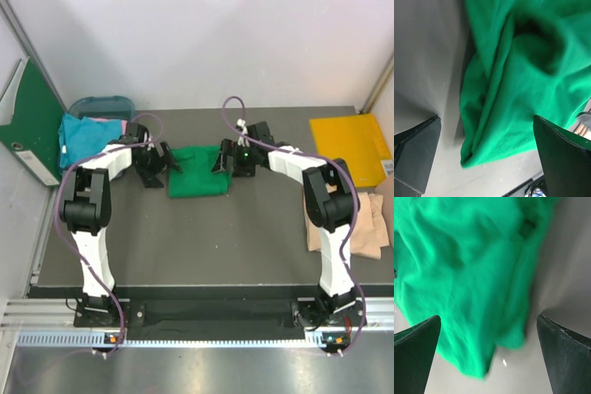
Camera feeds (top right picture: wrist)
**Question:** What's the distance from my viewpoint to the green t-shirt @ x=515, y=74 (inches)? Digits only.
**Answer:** 4.7

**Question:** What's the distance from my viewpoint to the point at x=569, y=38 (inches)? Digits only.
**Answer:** 3.7

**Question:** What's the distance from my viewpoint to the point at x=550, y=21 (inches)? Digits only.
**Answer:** 3.7

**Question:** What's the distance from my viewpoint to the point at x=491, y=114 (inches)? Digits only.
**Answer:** 5.4

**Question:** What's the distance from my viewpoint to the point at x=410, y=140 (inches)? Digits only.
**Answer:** 3.5

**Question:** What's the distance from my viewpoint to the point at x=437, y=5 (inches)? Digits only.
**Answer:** 3.8

